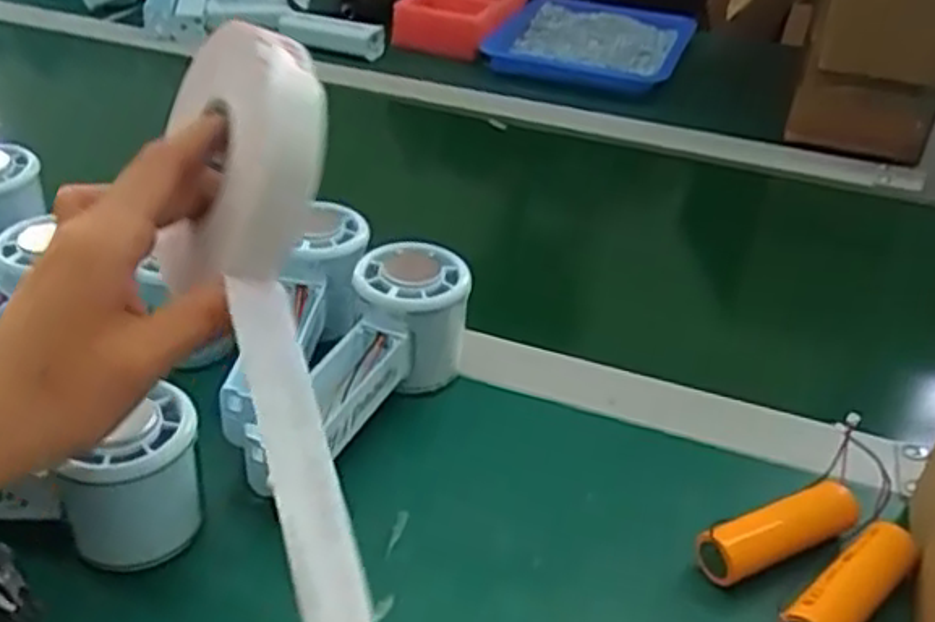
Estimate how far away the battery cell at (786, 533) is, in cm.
38.0
